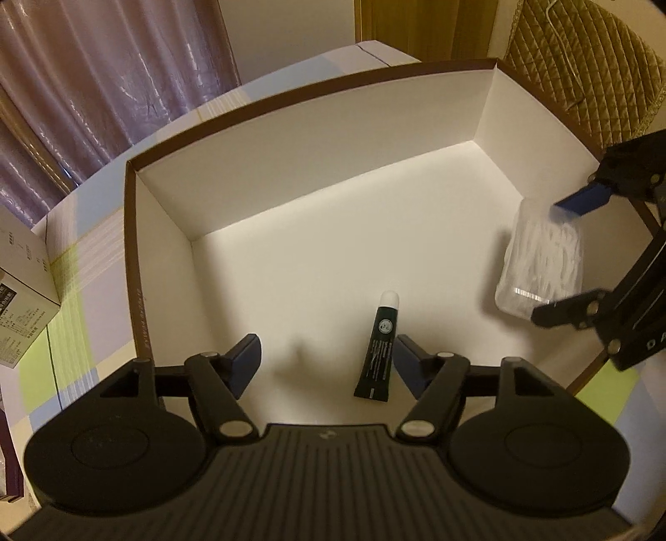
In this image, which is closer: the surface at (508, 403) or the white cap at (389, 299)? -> the surface at (508, 403)
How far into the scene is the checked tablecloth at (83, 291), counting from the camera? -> 26.5 centimeters
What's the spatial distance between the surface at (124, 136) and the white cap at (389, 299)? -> 133.4 centimeters
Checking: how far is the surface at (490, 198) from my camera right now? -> 28.1 centimeters
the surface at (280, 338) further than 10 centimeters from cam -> yep
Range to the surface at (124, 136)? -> 102.8 centimeters
